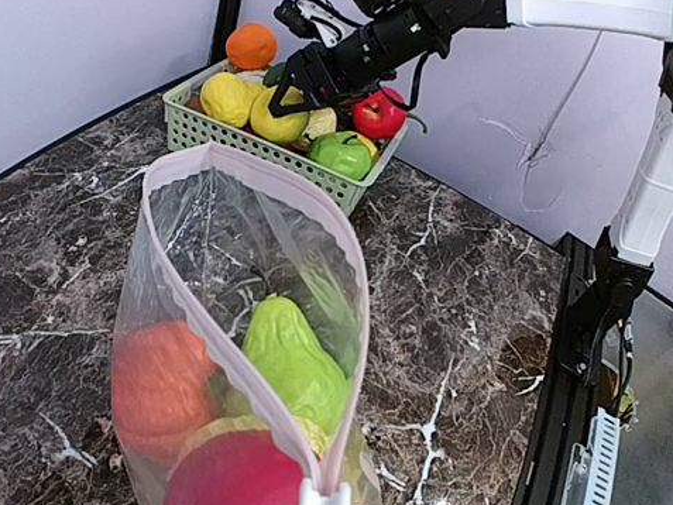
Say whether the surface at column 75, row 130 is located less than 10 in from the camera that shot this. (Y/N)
N.
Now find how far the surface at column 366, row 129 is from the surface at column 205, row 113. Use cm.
21.4
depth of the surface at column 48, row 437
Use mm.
335
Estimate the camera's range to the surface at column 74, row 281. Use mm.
450
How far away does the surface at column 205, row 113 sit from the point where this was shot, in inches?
23.5
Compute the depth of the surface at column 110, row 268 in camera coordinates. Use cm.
47.5
